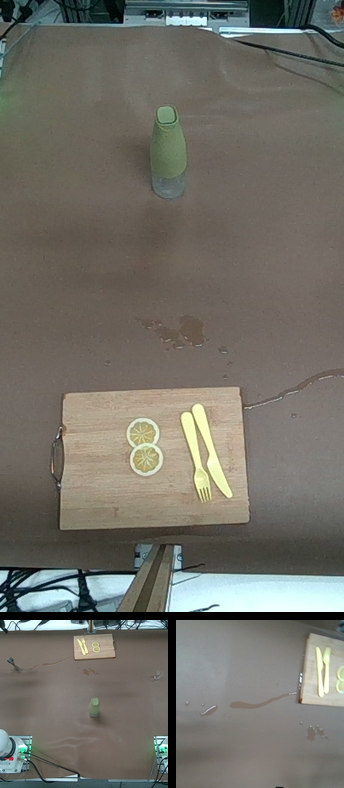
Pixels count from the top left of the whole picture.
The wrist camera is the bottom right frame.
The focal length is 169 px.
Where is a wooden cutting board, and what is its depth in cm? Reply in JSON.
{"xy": [311, 684], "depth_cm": 59.4}
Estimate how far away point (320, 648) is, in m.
0.575
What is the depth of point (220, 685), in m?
0.506
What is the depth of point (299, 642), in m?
0.565
